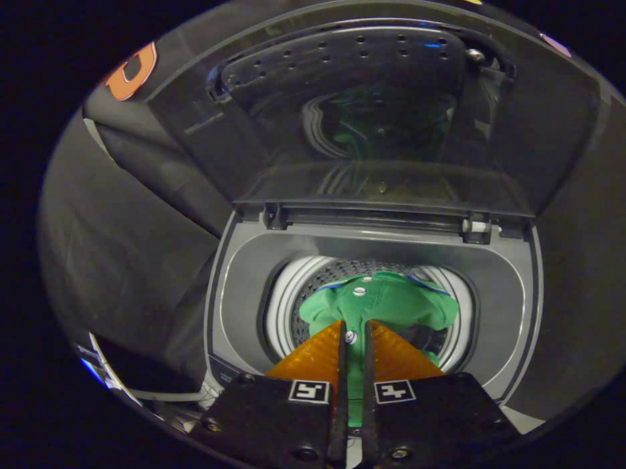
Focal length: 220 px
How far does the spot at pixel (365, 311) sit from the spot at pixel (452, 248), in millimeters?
About 97 millimeters.

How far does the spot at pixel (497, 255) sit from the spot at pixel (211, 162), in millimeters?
About 291 millimeters.

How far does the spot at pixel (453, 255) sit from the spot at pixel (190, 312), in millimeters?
About 1307 millimeters.

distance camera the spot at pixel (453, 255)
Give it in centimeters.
About 16.4 centimeters.

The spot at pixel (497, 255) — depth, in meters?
About 0.132 meters.

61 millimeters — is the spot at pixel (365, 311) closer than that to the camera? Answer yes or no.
No.

